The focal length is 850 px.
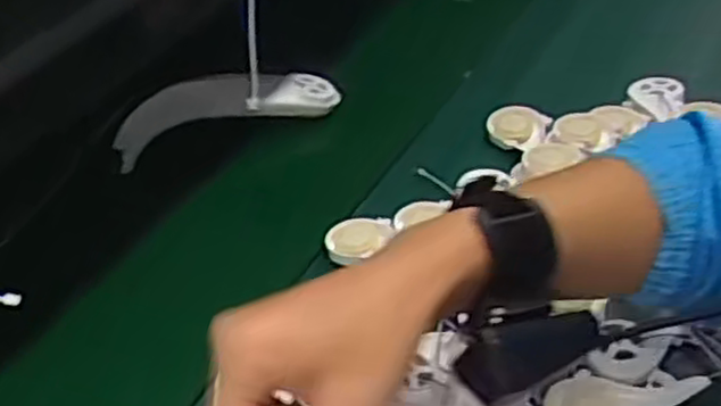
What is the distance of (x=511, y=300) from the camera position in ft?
1.26

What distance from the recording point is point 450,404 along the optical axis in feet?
1.52

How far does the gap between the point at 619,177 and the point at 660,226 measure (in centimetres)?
3.0

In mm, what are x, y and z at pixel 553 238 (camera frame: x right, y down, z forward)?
(89, 16, 392)

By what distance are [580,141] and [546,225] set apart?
0.931 ft

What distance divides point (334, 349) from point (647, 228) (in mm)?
168

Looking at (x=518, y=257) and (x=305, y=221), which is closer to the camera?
(x=518, y=257)

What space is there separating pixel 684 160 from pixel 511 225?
0.10 m

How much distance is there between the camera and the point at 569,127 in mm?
665

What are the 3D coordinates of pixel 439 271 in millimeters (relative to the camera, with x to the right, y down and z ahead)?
(34, 29, 361)

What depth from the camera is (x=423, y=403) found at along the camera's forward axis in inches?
18.18

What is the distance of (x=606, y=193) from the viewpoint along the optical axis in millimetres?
398

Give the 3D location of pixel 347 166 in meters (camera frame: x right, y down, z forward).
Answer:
(-0.012, -0.033, 0.773)

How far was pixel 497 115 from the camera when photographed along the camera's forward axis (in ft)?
2.30

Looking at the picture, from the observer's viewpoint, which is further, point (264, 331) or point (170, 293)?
point (170, 293)

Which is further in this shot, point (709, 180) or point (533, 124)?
point (533, 124)

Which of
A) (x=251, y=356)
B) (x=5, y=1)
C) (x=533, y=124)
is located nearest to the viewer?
(x=251, y=356)

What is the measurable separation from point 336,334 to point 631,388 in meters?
0.23

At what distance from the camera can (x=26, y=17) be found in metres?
1.57

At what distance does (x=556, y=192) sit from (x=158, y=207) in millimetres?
421

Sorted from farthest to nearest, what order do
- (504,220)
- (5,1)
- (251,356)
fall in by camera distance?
(5,1) → (504,220) → (251,356)

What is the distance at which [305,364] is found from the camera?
33.1 cm

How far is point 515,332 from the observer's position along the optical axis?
0.37 metres
